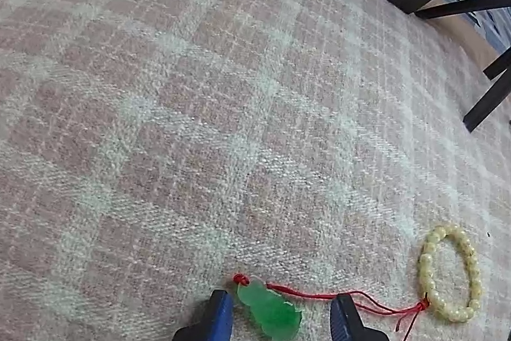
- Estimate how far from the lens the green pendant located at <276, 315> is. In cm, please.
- 12.7 cm.
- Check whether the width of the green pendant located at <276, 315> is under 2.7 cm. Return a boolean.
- True
